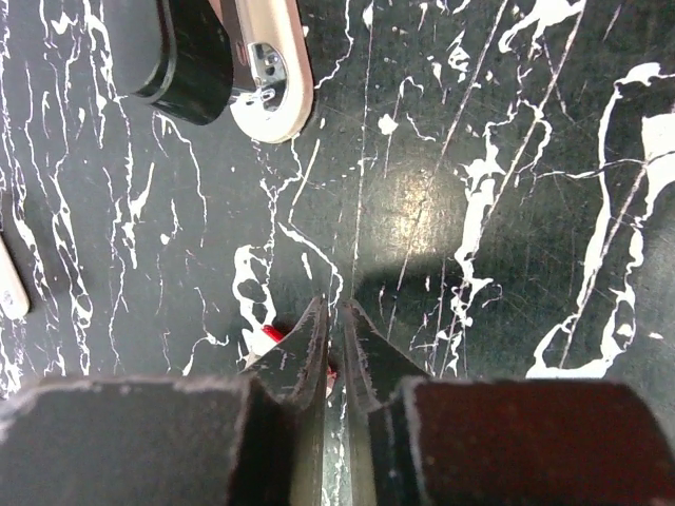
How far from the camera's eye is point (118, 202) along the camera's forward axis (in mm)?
231

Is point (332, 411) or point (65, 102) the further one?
point (65, 102)

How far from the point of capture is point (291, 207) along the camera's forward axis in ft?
0.559

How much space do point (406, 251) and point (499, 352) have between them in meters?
0.047

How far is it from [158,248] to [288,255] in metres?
0.087

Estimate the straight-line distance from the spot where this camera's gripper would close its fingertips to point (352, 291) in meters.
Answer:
0.017

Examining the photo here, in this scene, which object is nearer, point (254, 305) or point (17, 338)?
point (254, 305)

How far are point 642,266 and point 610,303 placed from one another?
0.013 m

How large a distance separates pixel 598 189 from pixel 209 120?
118 millimetres

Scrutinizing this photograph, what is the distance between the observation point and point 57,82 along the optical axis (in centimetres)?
23.8

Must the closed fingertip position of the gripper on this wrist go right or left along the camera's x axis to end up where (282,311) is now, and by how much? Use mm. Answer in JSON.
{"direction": "left", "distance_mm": 25}

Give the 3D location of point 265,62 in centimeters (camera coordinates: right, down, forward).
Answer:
(-2.7, -7.0, 14.8)

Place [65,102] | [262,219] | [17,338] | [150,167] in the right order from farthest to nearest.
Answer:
[17,338], [65,102], [150,167], [262,219]

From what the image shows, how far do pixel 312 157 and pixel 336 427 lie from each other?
0.117 m

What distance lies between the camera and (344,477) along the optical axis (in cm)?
18.7

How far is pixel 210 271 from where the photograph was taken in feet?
0.668

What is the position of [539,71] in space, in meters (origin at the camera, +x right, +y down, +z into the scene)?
(0.056, -0.053, 0.116)

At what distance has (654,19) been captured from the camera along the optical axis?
10.2cm

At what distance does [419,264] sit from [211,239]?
10.4cm

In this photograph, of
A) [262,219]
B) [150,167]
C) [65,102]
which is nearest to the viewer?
[262,219]

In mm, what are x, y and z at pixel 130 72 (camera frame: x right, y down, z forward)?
(-58, -51, 113)

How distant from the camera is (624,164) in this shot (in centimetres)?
11.1

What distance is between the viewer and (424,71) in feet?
0.434

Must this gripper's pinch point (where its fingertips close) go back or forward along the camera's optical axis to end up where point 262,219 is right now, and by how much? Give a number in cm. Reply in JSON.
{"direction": "forward", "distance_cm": 3.1}

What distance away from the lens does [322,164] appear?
0.159 meters

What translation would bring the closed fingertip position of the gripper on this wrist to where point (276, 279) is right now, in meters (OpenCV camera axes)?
(-0.027, -0.009, 0.034)

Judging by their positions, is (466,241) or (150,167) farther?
(150,167)
